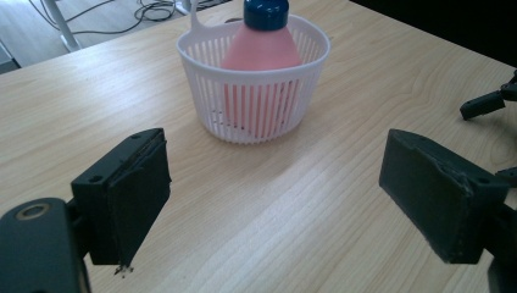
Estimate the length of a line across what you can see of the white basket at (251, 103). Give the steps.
Real span ≈ 12.2 cm
Edges: (184, 67), (315, 86)
Span in the image = √((315 − 184)² + (86 − 67)²) = 132 px
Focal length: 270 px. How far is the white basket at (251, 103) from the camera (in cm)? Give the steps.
Depth = focal length × real span ÷ span in the image = 270 × 12.2 ÷ 132 = 25.0 cm
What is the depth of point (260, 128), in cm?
26.2
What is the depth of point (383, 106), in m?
0.337
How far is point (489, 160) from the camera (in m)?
0.287
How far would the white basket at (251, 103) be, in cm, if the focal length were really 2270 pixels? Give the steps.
Depth = focal length × real span ÷ span in the image = 2270 × 12.2 ÷ 132 = 209.8 cm
